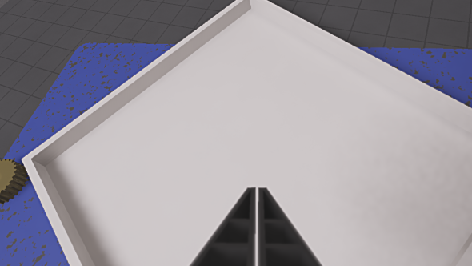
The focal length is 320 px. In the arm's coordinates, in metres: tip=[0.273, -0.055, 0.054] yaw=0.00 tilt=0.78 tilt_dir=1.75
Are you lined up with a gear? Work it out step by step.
Gear: at (10, 179)
Spot straight below the gripper: (282, 250)
Offset right in the picture ≈ -0.200 m
Offset up in the picture ≈ 0.049 m
Picture right, in the arm's axes = (cos(yaw), sin(yaw)) = (cos(0.00), sin(0.00)) = (1.000, 0.000)
Picture up, in the arm's axes = (-sin(yaw), cos(yaw)) = (0.000, 1.000)
Move = offset right × picture right + offset up × picture up = -0.200 × (1.000, 0.000) + 0.049 × (0.000, 1.000) = (-0.200, 0.049) m
New position = tip + move = (0.273, -0.055) + (-0.200, 0.049) = (0.073, -0.006) m
Distance to move = √((-0.200)² + 0.049²) = 0.206 m
Lined up (within 0.02 m)? 0.206 ≥ 0.02, so no
